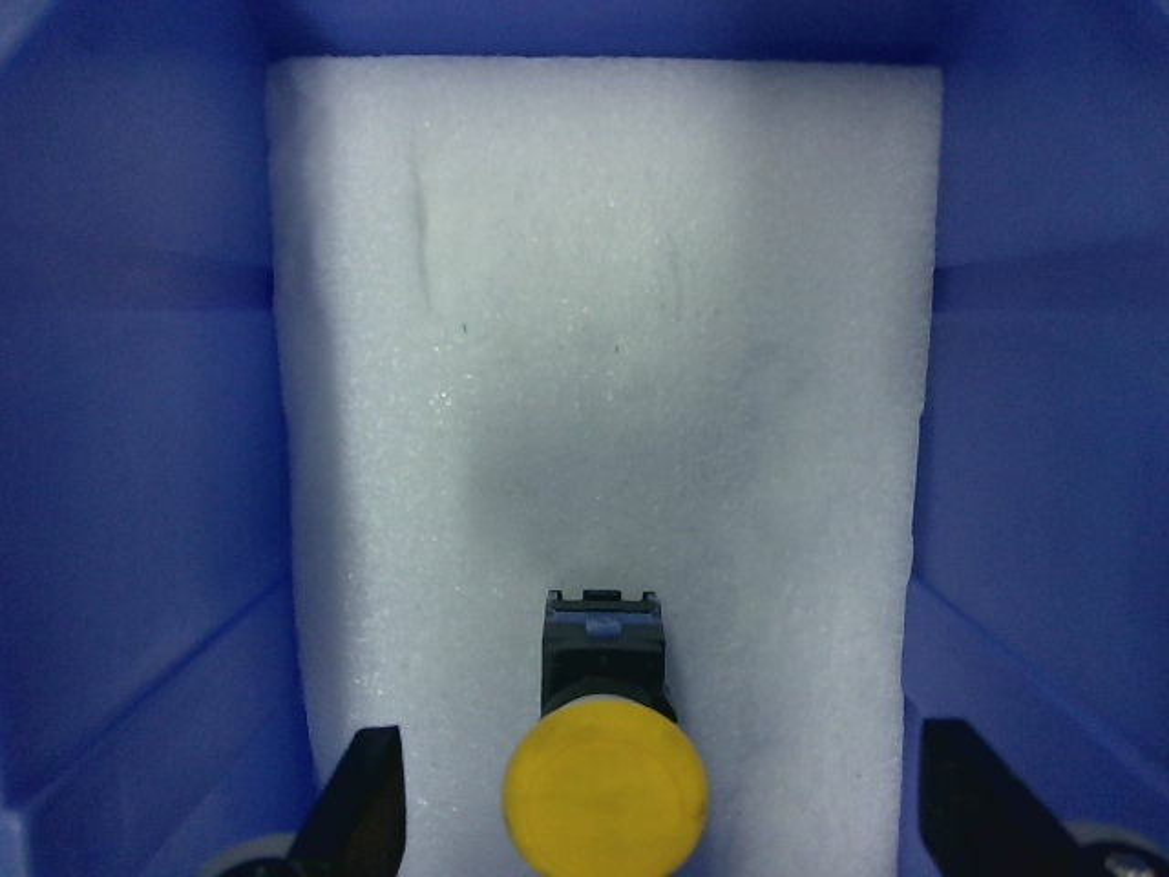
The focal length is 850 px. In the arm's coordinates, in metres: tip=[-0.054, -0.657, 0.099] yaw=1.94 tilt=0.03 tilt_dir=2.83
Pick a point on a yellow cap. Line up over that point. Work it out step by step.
Yellow cap: pixel (607, 781)
Where the gripper would land: (655, 745)
Gap right in the image ≈ -0.009 m
Gap up in the image ≈ -0.004 m
Image right, in the arm's axes = (cos(yaw), sin(yaw)) = (cos(1.94), sin(1.94)) = (-0.361, 0.933)
Image up, in the arm's axes = (-sin(yaw), cos(yaw)) = (-0.933, -0.361)
Move = gap right × image right + gap up × image up = -0.009 × (-0.361, 0.933) + (-0.004) × (-0.933, -0.361) = (0.007, -0.007) m
Goal = tip + move = (-0.054, -0.657) + (0.007, -0.007) = (-0.047, -0.664) m
Length of the move = √(0.007² + (-0.007)²) = 0.010 m
Lined up before the move (within 0.02 m)? 0.010 < 0.02, so yes
